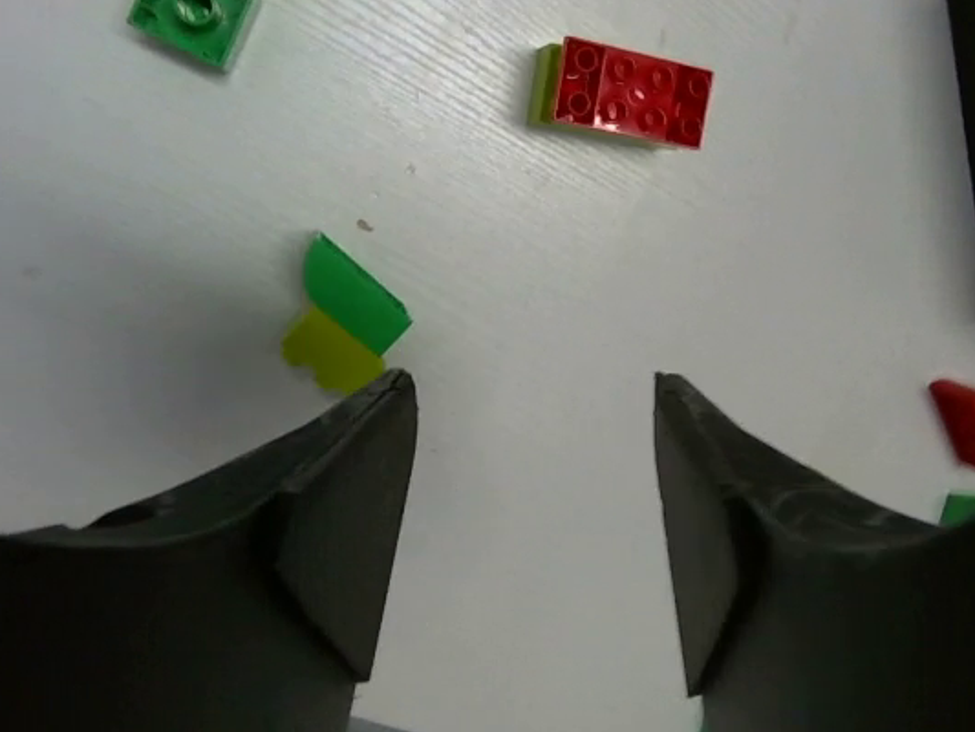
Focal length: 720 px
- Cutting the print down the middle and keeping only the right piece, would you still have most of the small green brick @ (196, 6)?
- no
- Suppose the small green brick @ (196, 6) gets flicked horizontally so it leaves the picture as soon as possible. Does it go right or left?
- left
